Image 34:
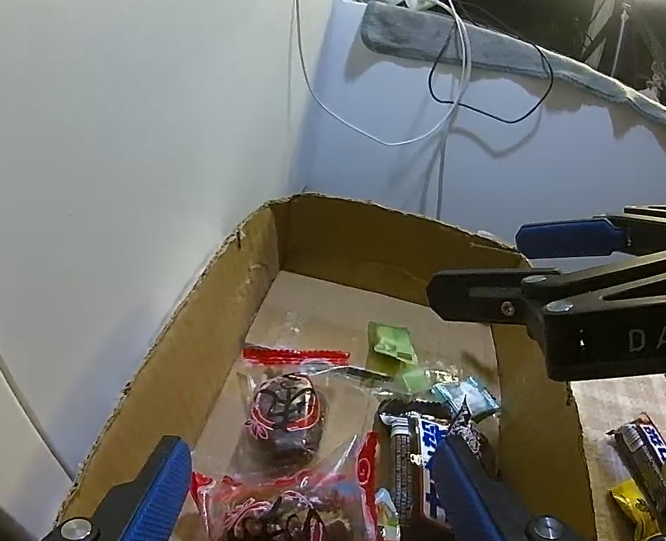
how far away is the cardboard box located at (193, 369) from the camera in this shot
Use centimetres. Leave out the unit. 18.3
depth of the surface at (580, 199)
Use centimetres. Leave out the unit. 65.2
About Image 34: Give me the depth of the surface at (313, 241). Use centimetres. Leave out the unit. 29.2
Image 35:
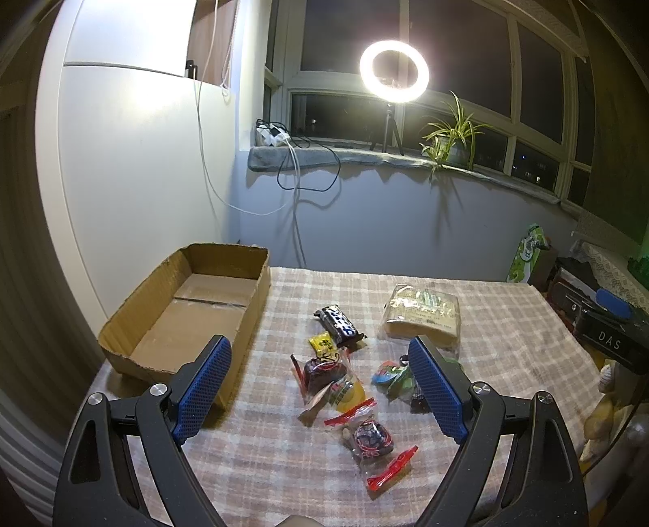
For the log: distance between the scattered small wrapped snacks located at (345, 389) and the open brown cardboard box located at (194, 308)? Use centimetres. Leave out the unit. 25.4
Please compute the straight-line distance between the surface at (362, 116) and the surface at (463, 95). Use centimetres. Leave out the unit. 72.4
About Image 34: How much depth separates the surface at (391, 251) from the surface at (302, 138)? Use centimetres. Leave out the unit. 30.7
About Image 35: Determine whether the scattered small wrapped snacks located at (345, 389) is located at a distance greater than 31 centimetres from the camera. no
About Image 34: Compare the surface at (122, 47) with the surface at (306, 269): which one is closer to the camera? surface at (122, 47)
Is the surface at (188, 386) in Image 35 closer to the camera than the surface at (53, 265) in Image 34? yes
